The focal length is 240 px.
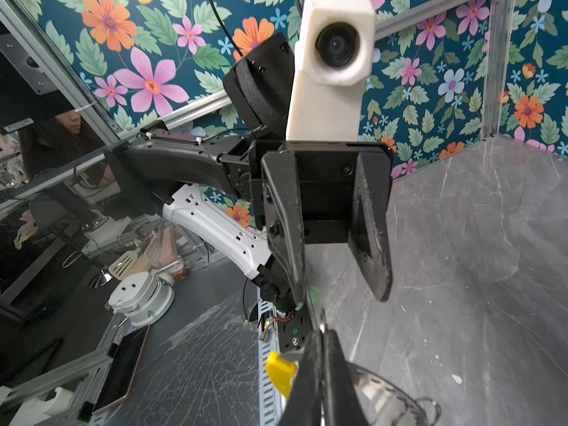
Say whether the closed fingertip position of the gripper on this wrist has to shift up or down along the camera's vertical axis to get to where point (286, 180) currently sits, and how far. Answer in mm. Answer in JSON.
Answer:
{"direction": "up", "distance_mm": 66}

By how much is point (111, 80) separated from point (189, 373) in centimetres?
61.7

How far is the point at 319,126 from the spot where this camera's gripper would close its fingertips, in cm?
13.0

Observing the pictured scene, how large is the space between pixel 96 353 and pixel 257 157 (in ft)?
2.49

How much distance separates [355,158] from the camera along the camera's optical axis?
0.15 metres

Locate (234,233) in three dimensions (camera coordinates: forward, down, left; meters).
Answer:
(0.462, 0.034, 0.086)

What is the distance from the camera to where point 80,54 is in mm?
560

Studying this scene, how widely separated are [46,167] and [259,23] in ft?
2.15

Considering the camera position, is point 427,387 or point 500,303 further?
point 500,303

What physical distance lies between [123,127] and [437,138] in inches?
35.42

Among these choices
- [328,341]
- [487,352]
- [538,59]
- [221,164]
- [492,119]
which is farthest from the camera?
[492,119]

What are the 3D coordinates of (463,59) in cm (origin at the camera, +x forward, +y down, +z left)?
(60.9, -41.9, -51.9)

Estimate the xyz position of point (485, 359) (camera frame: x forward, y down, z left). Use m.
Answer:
(0.328, 0.210, -0.307)

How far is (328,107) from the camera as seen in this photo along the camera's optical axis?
0.16 m

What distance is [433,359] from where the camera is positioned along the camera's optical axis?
0.36 m

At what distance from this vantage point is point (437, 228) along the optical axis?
20.58 inches

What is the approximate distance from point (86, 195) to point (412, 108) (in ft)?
3.27

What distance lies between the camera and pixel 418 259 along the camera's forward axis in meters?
0.49

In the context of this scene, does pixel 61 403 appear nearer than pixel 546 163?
No

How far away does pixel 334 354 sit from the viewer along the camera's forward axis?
7.7 centimetres

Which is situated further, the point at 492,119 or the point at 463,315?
the point at 492,119

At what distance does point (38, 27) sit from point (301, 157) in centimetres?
68.2

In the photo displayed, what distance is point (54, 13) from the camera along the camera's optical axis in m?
0.53

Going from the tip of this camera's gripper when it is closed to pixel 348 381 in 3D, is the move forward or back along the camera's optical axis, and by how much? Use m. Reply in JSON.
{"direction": "back", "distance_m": 0.027}

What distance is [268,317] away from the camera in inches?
21.58

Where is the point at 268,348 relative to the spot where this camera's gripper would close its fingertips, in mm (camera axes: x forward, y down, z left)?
(406, 208, 41)

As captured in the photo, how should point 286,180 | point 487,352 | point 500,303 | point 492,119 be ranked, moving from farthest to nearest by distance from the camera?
point 492,119
point 500,303
point 487,352
point 286,180
